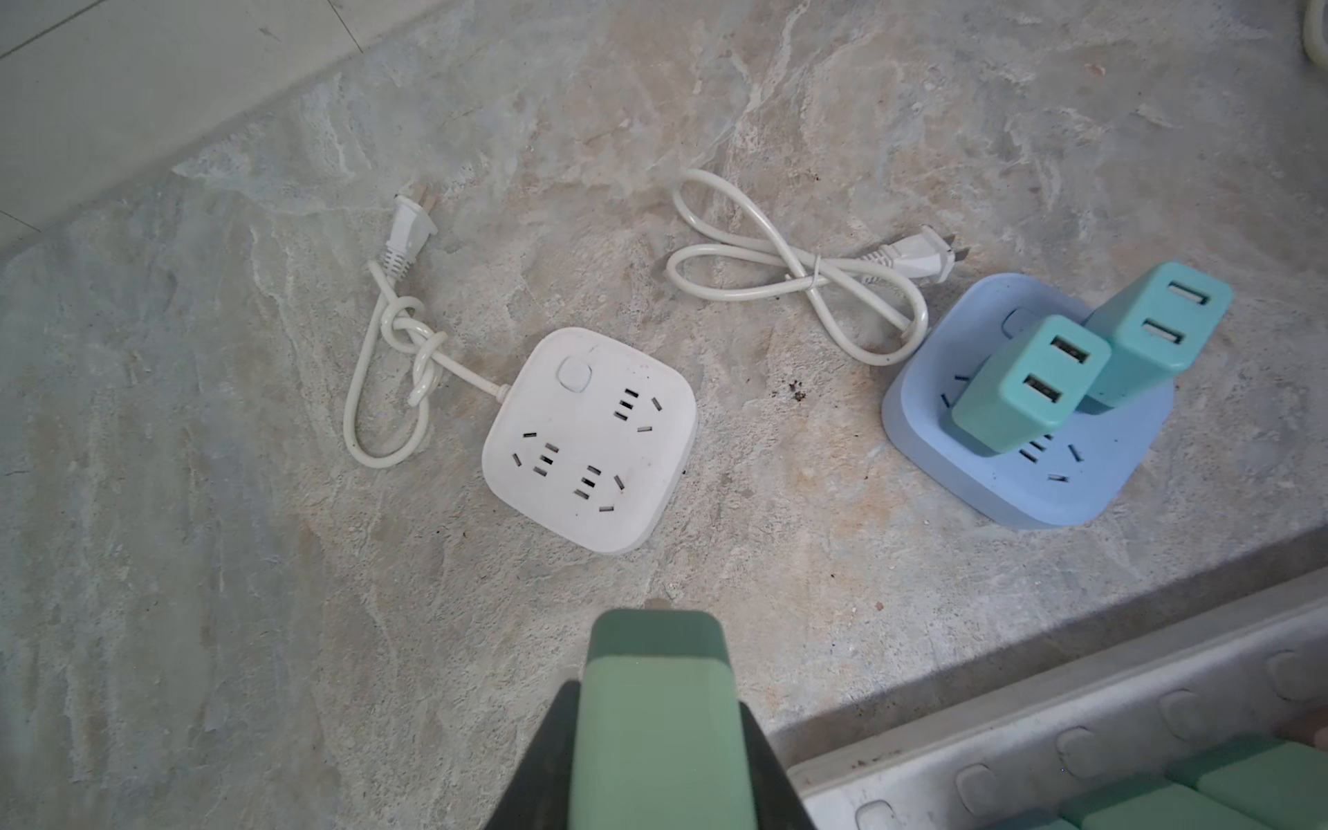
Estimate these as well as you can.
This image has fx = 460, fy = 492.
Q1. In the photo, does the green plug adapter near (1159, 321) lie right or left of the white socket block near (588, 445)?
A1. Right

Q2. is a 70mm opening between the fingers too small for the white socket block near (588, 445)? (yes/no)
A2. Yes

